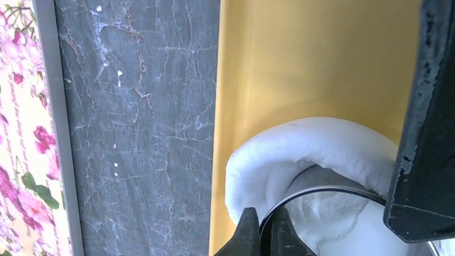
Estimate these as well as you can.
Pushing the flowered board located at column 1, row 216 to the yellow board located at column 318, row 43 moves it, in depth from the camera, closer
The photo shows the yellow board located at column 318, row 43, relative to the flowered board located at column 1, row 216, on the right.
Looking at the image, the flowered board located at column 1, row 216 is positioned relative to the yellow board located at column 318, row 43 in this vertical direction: down.
